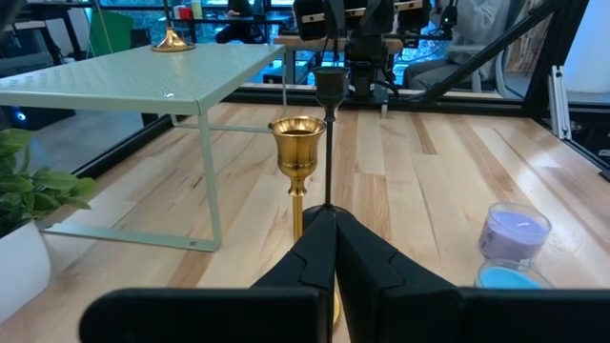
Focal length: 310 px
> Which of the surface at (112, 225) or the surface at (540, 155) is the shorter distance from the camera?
The closer one is the surface at (112, 225).
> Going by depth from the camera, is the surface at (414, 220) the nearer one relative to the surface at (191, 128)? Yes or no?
yes
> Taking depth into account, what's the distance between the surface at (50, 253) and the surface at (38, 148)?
Looks like 3.311 meters.
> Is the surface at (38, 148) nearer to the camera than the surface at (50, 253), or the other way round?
The surface at (50, 253), by the look of it.
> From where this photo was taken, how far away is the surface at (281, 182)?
About 0.437 meters from the camera.
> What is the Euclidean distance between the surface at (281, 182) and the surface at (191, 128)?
Estimated: 0.285 meters.
